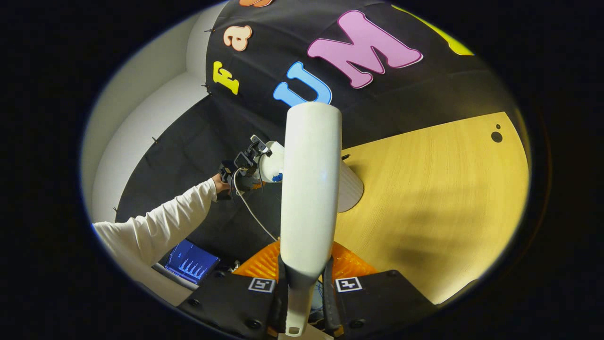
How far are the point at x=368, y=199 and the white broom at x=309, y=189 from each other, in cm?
66.3

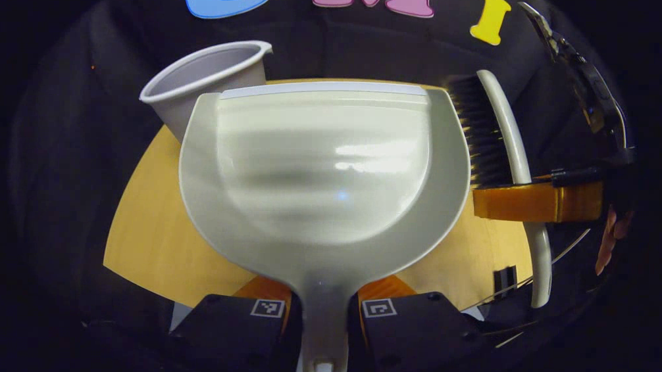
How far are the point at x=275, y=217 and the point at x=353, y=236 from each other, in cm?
6.2

